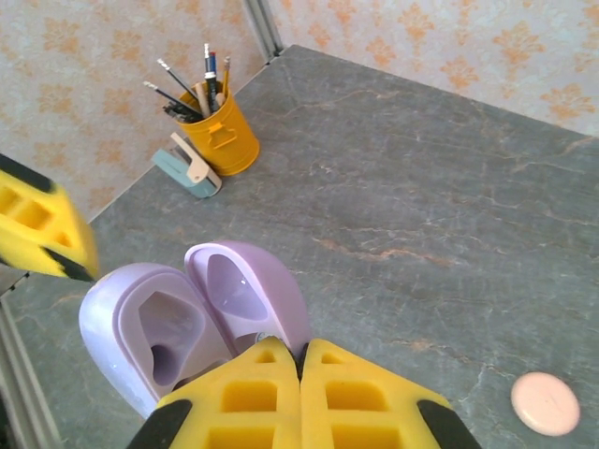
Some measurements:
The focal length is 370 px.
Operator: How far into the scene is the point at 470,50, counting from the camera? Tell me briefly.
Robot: 0.487 meters.
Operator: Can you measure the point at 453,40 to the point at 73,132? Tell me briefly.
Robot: Looks like 0.618 meters.
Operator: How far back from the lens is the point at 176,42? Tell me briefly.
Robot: Estimated at 0.667 meters.
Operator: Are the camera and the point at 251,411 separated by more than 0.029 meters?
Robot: Yes
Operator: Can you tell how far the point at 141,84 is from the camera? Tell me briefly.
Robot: 0.662 meters, roughly.
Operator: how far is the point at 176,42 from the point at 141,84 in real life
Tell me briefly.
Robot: About 0.100 meters.
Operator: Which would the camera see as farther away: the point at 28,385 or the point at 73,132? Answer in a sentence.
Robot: The more distant is the point at 73,132.
